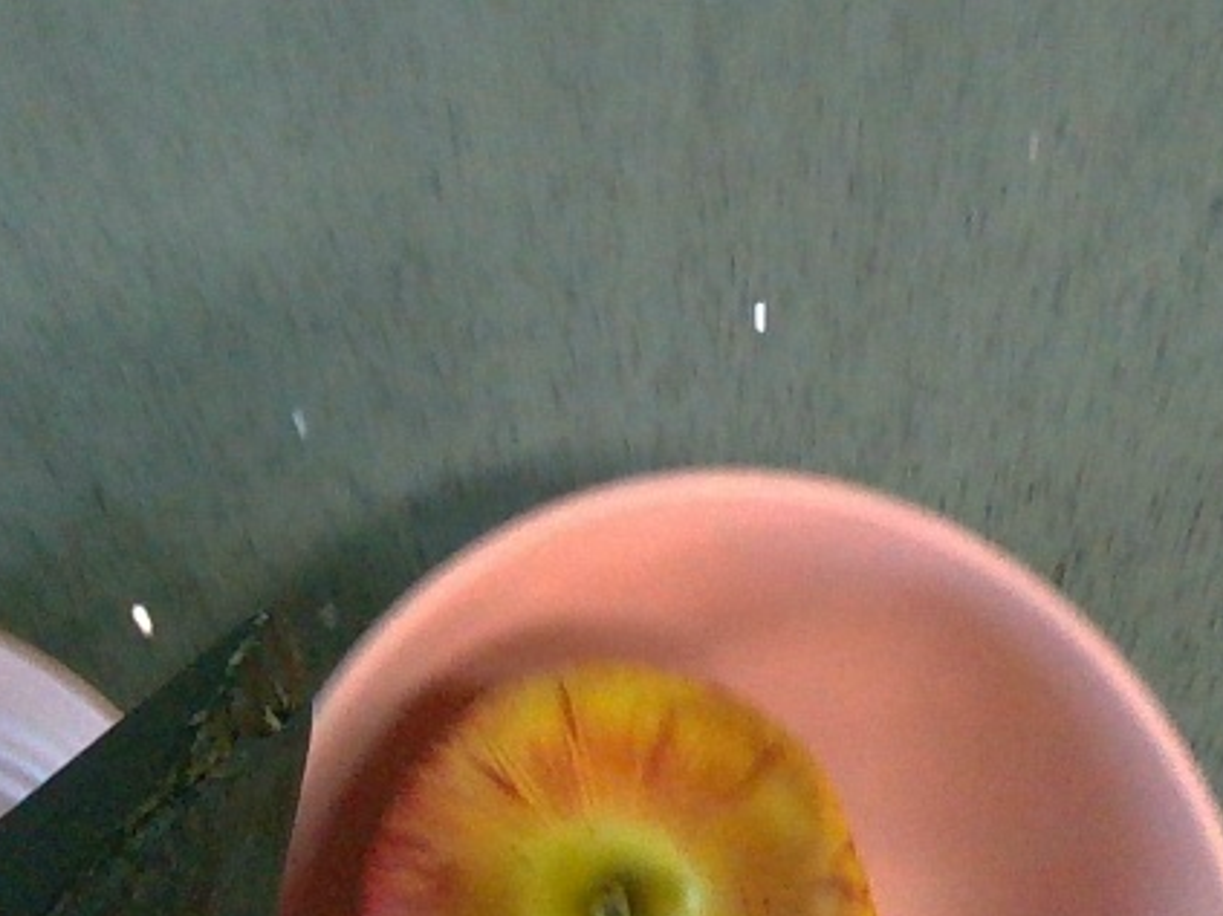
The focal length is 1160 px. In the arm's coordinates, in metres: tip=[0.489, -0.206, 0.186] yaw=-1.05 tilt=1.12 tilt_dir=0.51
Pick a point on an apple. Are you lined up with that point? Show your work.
Apple: at (620, 902)
Spot straight below the gripper: (704, 788)
Offset right in the picture ≈ -0.010 m
Offset up in the picture ≈ -0.014 m
Picture right, in the arm's axes = (cos(yaw), sin(yaw)) = (cos(-1.05), sin(-1.05)) = (0.498, -0.867)
Picture up, in the arm's axes = (-sin(yaw), cos(yaw)) = (0.867, 0.498)
Move = offset right × picture right + offset up × picture up = -0.010 × (0.498, -0.867) + (-0.014) × (0.867, 0.498) = (-0.017, 0.002) m
Target = tip + move = (0.489, -0.206) + (-0.017, 0.002) = (0.472, -0.204) m
Distance to move = √((-0.017)² + 0.002²) = 0.017 m
Lined up (within 0.02 m)? 0.017 < 0.02, so yes
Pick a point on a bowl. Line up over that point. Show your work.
Bowl: at (1039, 744)
Spot straight below the gripper: (704, 788)
Offset right in the picture ≈ 0.052 m
Offset up in the picture ≈ 0.013 m
Picture right, in the arm's axes = (cos(yaw), sin(yaw)) = (cos(-1.05), sin(-1.05)) = (0.498, -0.867)
Picture up, in the arm's axes = (-sin(yaw), cos(yaw)) = (0.867, 0.498)
Move = offset right × picture right + offset up × picture up = 0.052 × (0.498, -0.867) + 0.013 × (0.867, 0.498) = (0.037, -0.039) m
Target = tip + move = (0.489, -0.206) + (0.037, -0.039) = (0.526, -0.245) m
Distance to move = √(0.037² + (-0.039)²) = 0.054 m
Lined up before the move (within 0.02 m)? 0.054 ≥ 0.02, so no
